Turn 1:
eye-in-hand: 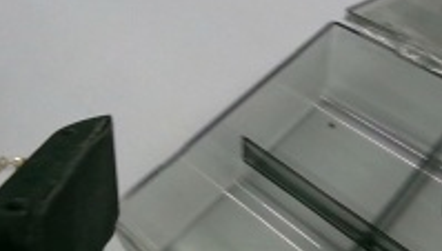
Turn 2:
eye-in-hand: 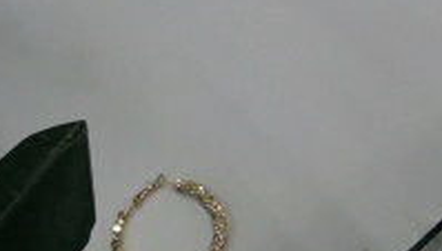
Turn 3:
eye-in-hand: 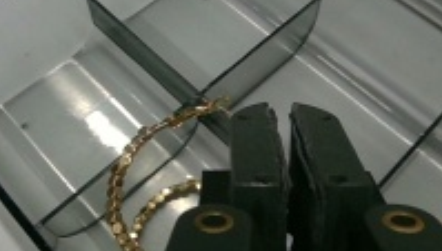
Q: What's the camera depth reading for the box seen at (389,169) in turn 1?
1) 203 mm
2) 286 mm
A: 1
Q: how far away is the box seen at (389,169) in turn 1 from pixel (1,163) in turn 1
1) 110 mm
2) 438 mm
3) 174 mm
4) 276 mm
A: 3
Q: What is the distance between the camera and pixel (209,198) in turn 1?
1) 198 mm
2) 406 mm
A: 1
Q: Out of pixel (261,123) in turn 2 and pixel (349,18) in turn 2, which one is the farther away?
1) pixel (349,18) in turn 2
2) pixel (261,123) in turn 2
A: 1
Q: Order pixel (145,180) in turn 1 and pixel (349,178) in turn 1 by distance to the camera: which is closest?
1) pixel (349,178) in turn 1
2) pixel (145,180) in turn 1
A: 2
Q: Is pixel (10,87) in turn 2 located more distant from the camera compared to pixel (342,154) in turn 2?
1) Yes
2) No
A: 1
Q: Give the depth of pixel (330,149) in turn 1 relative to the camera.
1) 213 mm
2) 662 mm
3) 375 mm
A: 1
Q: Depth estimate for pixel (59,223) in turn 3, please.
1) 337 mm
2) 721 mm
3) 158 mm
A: 3
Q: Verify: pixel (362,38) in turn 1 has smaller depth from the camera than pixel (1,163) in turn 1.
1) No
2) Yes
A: 2
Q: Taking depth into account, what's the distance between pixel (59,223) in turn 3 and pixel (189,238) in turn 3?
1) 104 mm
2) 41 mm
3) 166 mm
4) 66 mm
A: 1
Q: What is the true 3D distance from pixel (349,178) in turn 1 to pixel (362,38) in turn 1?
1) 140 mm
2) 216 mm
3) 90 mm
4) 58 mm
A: 4
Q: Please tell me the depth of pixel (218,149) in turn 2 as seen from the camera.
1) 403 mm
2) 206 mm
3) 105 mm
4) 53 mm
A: 2
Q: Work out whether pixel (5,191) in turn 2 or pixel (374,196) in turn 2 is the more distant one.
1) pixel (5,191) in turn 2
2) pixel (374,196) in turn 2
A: 2
